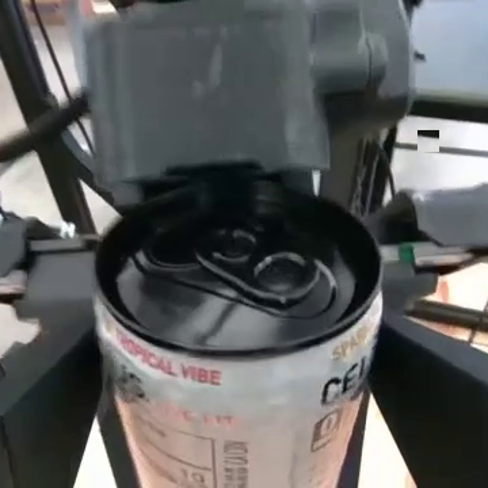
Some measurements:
For the fingertips to meet the can near (237, 266), what sideways, vertical and forward/back shift is required?
3 mm to the left, then 21 mm up, then 15 mm back.
